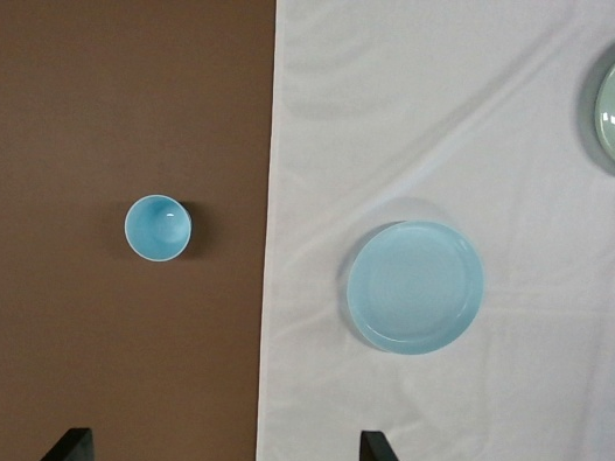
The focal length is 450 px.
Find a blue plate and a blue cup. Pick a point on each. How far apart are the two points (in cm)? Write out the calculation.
Blue plate: at (416, 286), depth ≈ 61.4 cm
Blue cup: at (155, 224), depth ≈ 58.2 cm
Offset across the image ≈ 35.5 cm
Depth offset = 61.4 − 58.2 = 3.2 cm
Straight-line distance = √(offset across the image² + depth offset²) = √(35.5² + 3.2²) = 35.6 cm
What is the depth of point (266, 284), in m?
0.616
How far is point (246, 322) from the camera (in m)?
0.626
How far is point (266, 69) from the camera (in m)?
0.564
